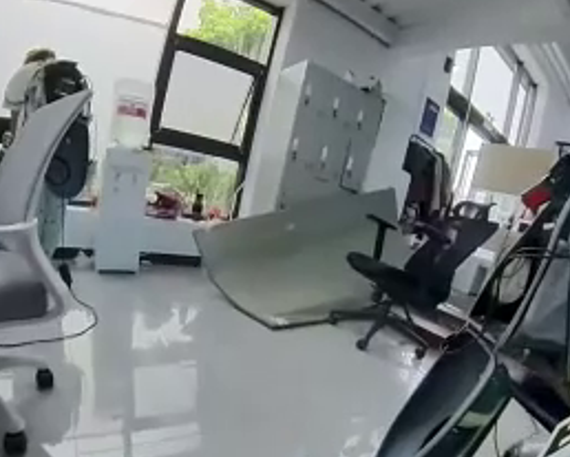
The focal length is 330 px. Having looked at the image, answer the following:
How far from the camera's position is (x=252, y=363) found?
1.328 meters

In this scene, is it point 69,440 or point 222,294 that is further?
point 222,294

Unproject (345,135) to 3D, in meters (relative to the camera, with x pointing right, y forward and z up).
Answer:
(0.526, 2.987, 0.831)

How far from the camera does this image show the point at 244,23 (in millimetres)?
3094

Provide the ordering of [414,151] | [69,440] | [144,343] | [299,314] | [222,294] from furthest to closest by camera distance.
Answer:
[414,151]
[222,294]
[299,314]
[144,343]
[69,440]

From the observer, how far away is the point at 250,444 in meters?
0.802

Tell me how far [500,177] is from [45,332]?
476.4 centimetres

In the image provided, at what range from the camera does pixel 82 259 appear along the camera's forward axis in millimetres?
2306

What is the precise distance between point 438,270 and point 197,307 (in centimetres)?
145.7

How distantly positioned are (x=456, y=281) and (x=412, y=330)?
1.606 metres

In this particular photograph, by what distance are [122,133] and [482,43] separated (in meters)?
3.097

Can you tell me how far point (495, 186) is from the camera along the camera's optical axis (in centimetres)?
395.5

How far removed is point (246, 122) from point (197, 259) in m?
1.405

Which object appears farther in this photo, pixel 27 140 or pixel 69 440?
pixel 27 140

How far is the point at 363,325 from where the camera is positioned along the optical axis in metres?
2.166

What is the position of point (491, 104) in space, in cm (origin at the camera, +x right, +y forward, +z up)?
(348.0, 529.6, 230.0)

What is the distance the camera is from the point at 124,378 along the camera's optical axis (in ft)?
3.313

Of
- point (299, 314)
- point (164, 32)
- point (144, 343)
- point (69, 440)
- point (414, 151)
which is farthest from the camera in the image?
point (414, 151)

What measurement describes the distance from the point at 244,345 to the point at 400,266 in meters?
1.529

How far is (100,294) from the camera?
69.98 inches

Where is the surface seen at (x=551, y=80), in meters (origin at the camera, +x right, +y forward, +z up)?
(5.533, 6.033, 3.510)

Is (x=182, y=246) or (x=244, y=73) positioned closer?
(x=182, y=246)

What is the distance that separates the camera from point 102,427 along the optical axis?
74.5 cm
